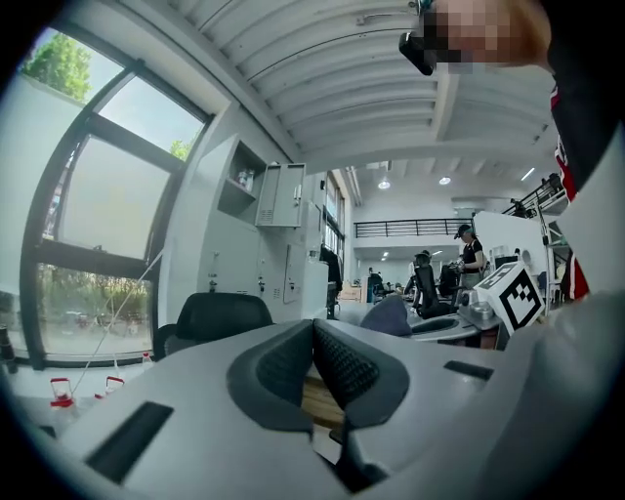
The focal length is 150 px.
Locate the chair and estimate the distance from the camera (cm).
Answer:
(210, 313), 44.8 cm

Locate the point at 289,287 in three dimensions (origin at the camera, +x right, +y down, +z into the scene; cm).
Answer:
(-18.0, 30.8, 110.7)

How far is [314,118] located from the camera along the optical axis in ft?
4.984

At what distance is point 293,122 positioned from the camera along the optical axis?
1584 millimetres

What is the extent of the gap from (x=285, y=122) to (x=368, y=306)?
503.4cm

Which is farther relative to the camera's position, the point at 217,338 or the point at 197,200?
the point at 197,200

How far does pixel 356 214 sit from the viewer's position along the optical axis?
6.586m

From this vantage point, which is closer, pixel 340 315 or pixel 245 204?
pixel 245 204

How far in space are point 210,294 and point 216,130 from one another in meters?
1.312

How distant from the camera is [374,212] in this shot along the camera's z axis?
20.733 feet

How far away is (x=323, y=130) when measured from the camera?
5.564 feet

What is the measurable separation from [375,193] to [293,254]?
658.1 centimetres

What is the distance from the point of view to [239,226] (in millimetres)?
706

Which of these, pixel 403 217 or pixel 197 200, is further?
pixel 403 217

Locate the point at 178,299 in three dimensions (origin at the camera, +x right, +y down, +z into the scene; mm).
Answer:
(-669, 258, 563)

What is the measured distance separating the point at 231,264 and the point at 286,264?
0.483 m

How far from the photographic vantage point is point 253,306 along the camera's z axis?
0.566m

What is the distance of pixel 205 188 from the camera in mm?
627
